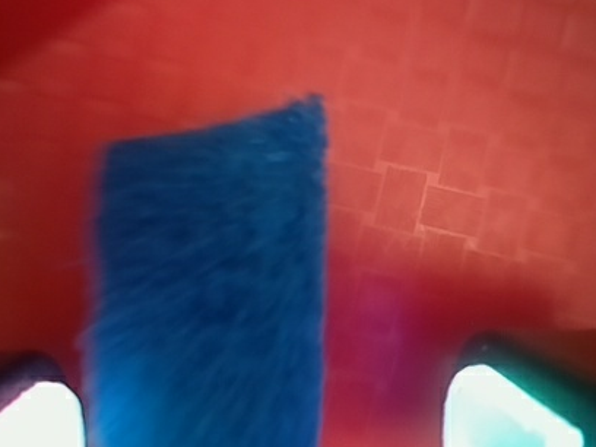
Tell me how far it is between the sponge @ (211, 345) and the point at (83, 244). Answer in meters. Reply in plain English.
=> distance from the sponge @ (211, 345) to the point at (83, 244) is roughly 0.032 m
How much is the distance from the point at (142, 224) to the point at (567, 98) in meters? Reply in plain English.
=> The point at (567, 98) lies at a distance from the point at (142, 224) of about 0.094 m.
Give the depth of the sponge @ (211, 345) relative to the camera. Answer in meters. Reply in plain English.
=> The camera sees the sponge @ (211, 345) at a depth of 0.091 m.
